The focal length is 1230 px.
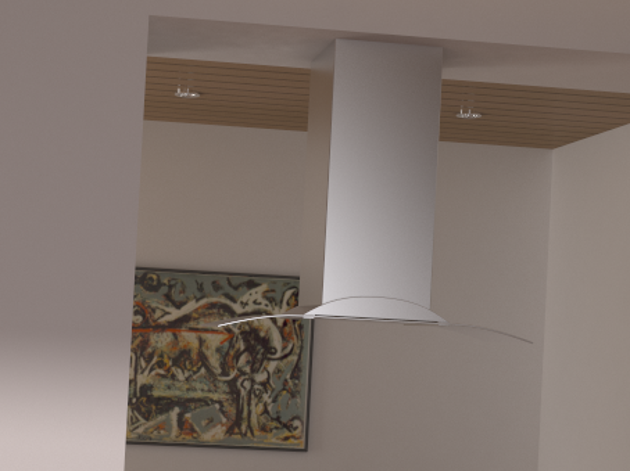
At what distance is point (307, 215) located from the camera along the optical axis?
2.97m

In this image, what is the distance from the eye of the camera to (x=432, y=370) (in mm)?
5785

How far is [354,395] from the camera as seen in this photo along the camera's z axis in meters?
5.70

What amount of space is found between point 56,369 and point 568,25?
1362 mm

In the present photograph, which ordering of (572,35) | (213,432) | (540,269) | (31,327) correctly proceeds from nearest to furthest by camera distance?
(31,327)
(572,35)
(213,432)
(540,269)

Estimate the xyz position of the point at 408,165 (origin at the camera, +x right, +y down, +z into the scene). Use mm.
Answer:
(207, -156, 2820)

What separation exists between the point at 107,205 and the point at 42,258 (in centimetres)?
18

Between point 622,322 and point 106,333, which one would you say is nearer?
point 106,333

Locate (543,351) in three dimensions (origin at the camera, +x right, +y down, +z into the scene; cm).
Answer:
(106, 55, 591)

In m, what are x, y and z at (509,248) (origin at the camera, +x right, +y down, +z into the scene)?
(0.90, 0.07, 5.90)

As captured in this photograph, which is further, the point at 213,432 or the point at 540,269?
the point at 540,269

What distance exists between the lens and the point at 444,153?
5.87 m

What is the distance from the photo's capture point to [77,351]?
101 inches

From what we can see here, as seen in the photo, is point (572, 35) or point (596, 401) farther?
point (596, 401)

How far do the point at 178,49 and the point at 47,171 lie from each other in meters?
0.54

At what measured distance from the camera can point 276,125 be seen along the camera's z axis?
559 cm

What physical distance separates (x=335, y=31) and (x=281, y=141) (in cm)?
297

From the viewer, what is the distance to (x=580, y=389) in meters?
5.49

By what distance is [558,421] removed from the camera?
568 centimetres

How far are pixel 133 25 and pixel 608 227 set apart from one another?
3.19 meters

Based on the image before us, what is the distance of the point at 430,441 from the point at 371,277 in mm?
3124

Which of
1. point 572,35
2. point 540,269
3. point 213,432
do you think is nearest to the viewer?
point 572,35

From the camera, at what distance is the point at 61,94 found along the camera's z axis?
2586 mm
